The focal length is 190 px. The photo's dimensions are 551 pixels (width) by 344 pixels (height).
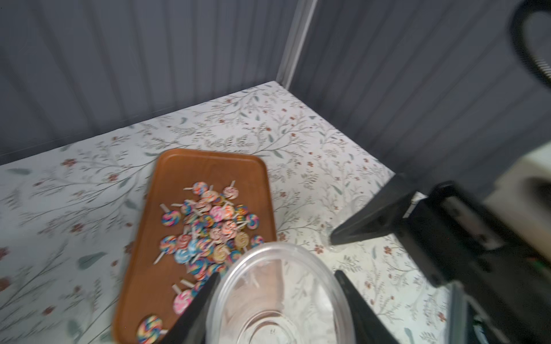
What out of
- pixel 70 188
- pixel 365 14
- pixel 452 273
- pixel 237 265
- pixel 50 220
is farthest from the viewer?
pixel 365 14

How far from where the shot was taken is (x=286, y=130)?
22.14 inches

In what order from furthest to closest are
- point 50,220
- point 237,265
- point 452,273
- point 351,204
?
point 351,204 > point 50,220 > point 452,273 > point 237,265

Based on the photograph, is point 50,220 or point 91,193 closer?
point 50,220

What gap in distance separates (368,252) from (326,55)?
56.1 centimetres

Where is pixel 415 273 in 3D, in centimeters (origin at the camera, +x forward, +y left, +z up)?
(40.3, -29.3, -20.1)

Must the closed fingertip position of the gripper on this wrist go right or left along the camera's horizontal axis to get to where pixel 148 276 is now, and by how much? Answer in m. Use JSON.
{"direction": "left", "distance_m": 0.179}

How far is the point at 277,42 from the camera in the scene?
0.619m

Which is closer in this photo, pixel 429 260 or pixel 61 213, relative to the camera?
pixel 429 260

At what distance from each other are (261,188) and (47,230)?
328mm

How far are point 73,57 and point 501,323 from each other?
53.8cm

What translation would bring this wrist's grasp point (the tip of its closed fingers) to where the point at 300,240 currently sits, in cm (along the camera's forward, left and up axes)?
(28.0, -4.8, -7.5)

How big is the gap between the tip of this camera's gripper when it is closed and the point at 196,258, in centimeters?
24.1

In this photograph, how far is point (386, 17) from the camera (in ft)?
1.619

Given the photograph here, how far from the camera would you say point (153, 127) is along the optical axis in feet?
1.413

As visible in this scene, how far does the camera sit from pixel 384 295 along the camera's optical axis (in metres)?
0.358

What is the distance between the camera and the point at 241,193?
1.291ft

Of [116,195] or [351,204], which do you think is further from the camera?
[351,204]

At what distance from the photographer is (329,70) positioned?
641 mm

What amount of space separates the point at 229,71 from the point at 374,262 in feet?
1.871

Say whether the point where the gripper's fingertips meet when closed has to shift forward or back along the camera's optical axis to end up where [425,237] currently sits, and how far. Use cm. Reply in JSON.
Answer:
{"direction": "forward", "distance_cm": 6.5}

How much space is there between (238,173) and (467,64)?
0.566 meters

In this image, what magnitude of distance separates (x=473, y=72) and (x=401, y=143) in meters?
0.211

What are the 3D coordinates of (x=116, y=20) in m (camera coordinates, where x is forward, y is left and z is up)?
(0.308, 0.254, 0.226)

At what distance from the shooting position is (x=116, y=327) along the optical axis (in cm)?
23.1

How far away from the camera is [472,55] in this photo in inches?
16.84

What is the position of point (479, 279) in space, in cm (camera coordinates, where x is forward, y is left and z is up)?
(11.9, -12.6, -6.3)
